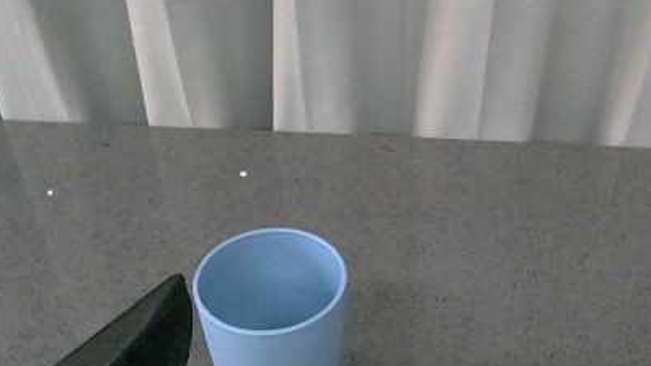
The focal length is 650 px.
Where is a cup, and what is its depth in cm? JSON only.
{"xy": [271, 283], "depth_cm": 38.7}
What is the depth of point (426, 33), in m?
0.629
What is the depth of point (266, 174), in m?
0.623
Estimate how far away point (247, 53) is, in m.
0.676
